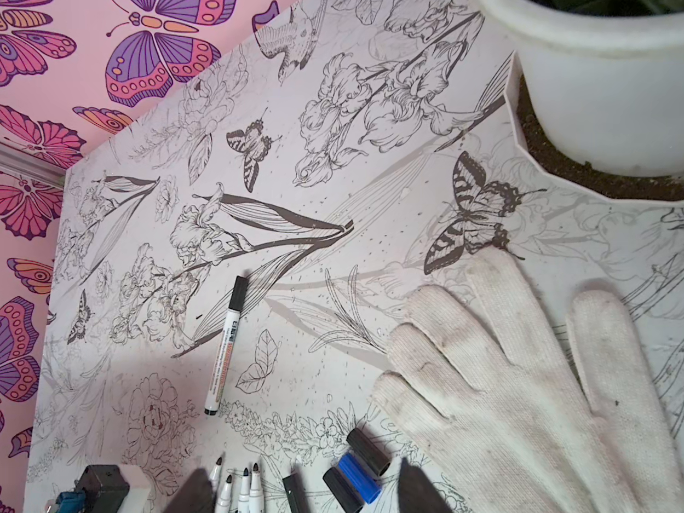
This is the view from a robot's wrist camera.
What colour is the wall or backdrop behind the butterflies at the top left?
It is pink.
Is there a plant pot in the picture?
Yes, there is.
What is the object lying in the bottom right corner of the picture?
It is a white fabric work glove.
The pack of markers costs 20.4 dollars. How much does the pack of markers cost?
The pack of markers costs 20.4 dollars.
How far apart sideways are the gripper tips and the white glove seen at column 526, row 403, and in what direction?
13.6 centimetres to the right
